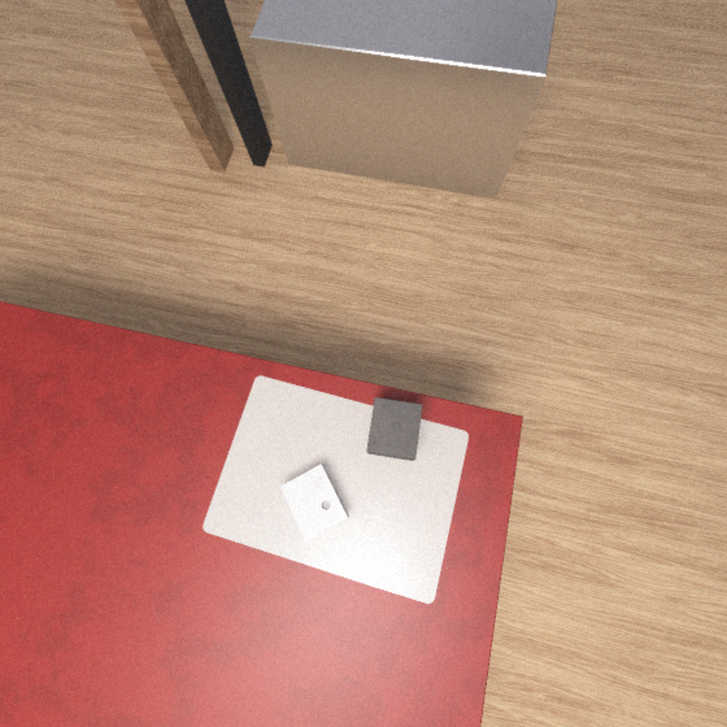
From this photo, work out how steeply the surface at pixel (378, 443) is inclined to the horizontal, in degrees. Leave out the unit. 1
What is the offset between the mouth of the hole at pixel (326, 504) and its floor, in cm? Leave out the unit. 1.3
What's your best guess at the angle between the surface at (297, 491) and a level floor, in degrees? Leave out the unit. 0
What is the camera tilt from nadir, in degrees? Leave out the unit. 16
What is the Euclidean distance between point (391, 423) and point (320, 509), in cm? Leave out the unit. 16.2
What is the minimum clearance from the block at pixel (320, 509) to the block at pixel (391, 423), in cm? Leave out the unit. 6.8
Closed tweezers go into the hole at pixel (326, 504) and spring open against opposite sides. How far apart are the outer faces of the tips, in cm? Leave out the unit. 1.4
